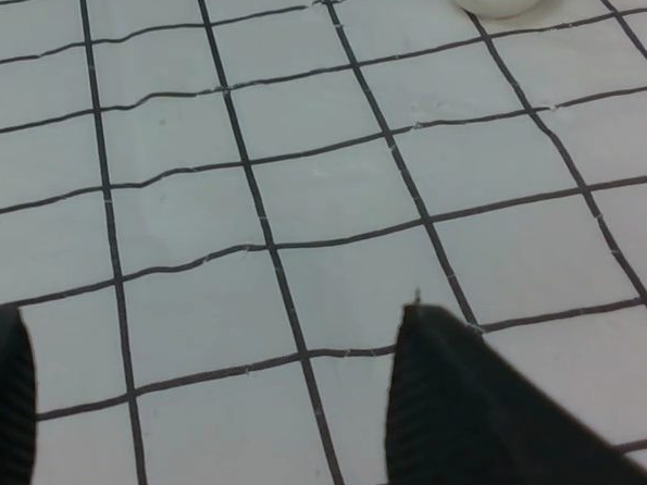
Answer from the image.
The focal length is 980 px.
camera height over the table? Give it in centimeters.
The camera is 23.3cm above the table.
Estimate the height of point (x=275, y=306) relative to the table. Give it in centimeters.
Point (x=275, y=306) is 0.0cm above the table.
